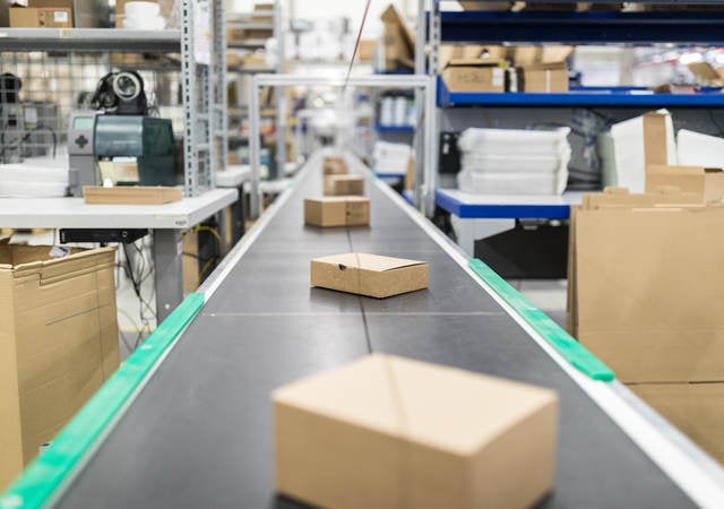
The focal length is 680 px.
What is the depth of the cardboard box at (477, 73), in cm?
295.7
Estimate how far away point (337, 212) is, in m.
2.59
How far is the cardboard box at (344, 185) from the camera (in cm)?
348.8
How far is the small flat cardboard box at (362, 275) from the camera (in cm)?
146.7
